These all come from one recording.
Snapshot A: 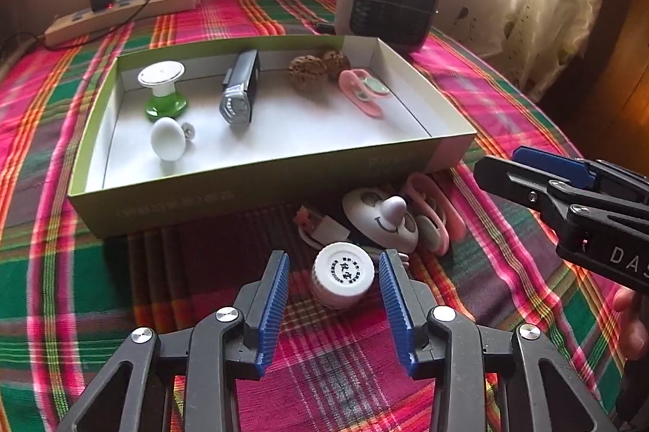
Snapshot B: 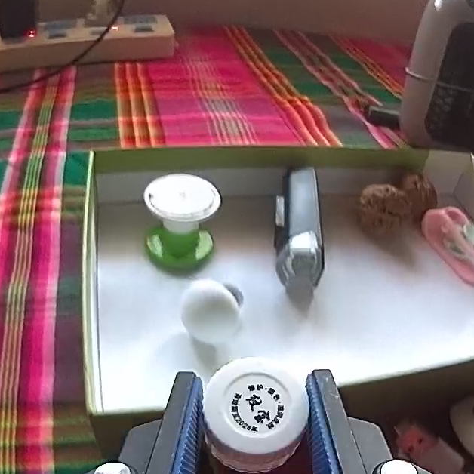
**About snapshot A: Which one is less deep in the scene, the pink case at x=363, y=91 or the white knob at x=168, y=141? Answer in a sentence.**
Checking the pink case at x=363, y=91 against the white knob at x=168, y=141, the one with less depth is the white knob.

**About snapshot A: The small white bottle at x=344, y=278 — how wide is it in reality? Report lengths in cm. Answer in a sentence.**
The breadth of the small white bottle at x=344, y=278 is about 2.6 centimeters.

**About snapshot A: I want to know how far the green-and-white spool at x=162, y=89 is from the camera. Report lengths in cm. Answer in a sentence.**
The green-and-white spool at x=162, y=89 is at a depth of 16.5 centimeters.

